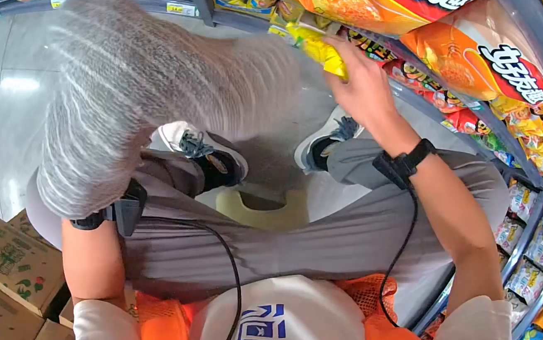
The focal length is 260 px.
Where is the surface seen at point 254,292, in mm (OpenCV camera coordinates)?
(-21, 164, 315)

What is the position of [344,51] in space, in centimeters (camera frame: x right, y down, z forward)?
(10.7, -17.4, 33.3)

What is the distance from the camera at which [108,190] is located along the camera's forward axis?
0.517 ft

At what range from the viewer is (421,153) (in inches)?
12.80

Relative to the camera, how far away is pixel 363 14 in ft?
0.79

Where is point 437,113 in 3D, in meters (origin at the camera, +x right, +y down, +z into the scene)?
(0.534, -0.192, 0.686)

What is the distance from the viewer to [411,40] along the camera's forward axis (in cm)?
30.2

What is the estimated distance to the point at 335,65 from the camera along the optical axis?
1.141ft

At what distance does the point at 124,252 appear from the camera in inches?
12.47

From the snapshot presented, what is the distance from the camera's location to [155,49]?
0.388ft

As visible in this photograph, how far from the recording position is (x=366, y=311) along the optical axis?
1.284ft

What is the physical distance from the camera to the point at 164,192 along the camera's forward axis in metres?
0.40

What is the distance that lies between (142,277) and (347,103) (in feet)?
1.30
